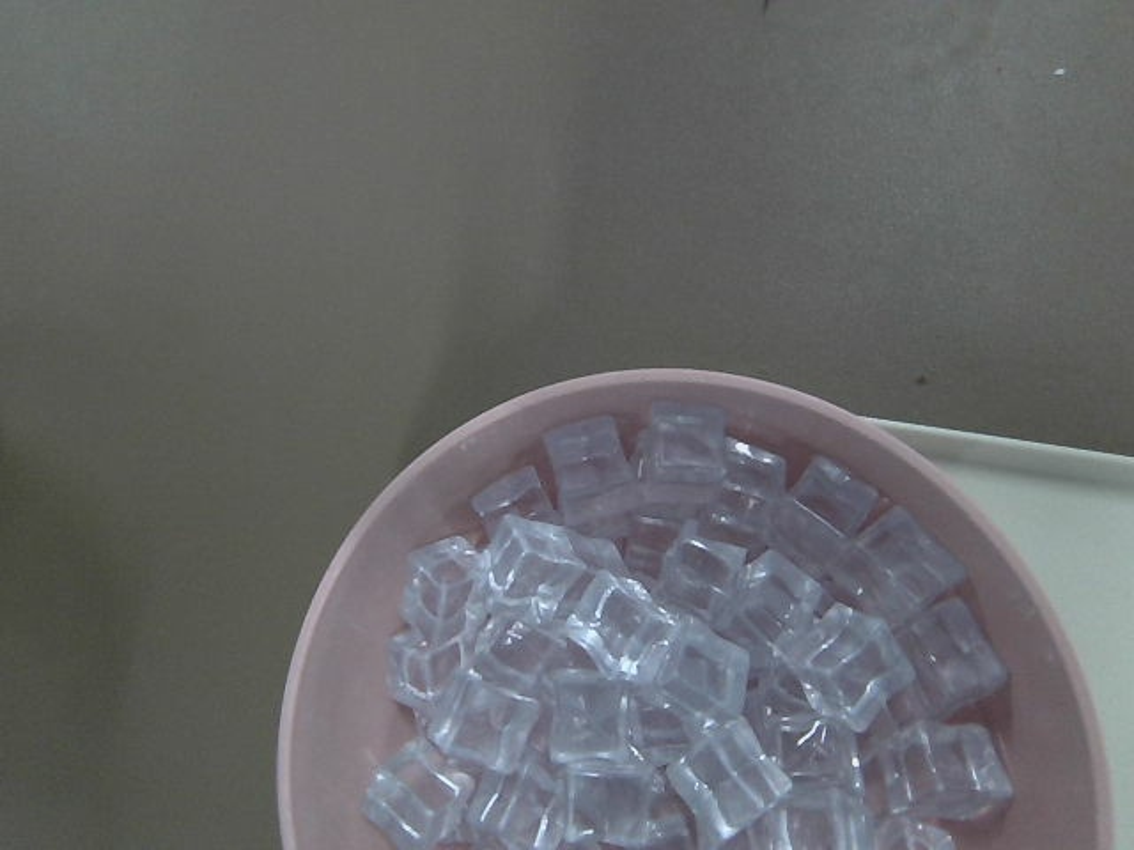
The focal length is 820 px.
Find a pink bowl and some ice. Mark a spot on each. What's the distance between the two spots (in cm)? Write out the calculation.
Pink bowl: pixel (341, 725), depth ≈ 23.7 cm
Ice: pixel (847, 663), depth ≈ 22.1 cm
Difference in the image plane ≈ 14.3 cm
Depth difference = 23.7 - 22.1 = 1.6 cm
Total distance = √(difference in the image plane² + depth difference²) = √(14.3² + 1.6²) = 14.4 cm
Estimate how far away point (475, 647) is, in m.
0.246
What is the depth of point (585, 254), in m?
0.325
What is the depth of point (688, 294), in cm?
31.5
